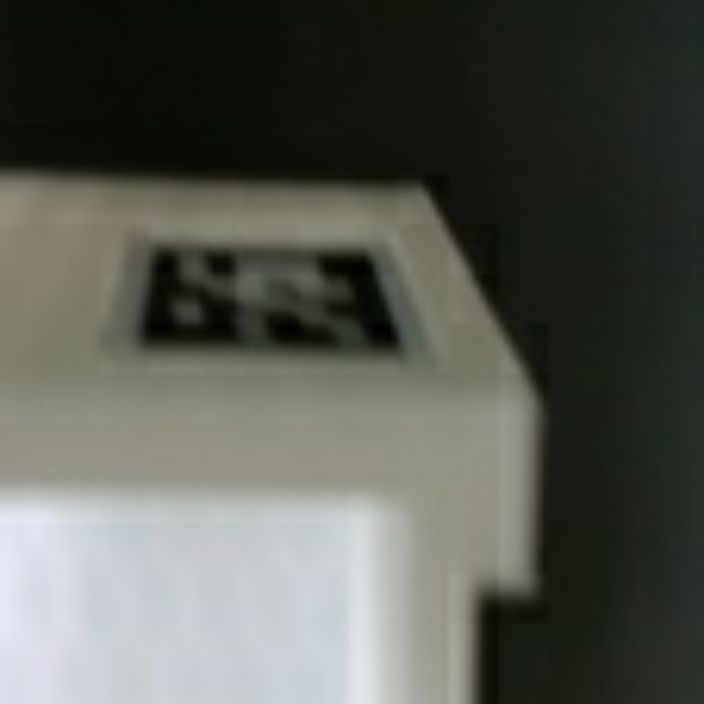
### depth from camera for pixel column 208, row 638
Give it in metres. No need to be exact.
0.11

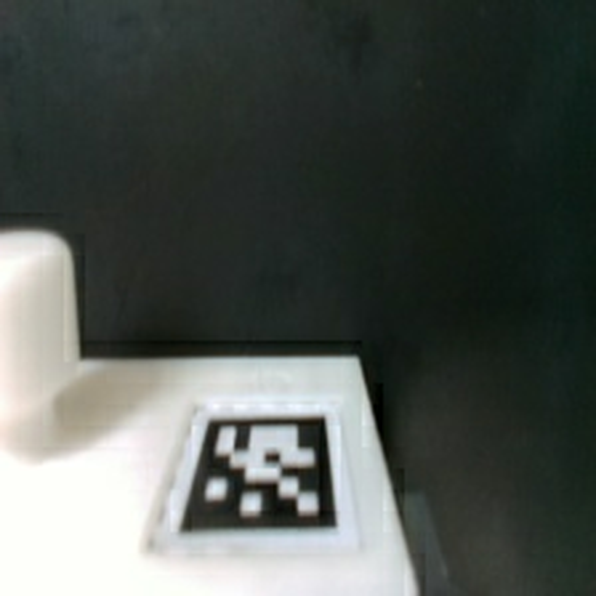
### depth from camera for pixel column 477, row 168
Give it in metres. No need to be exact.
0.08

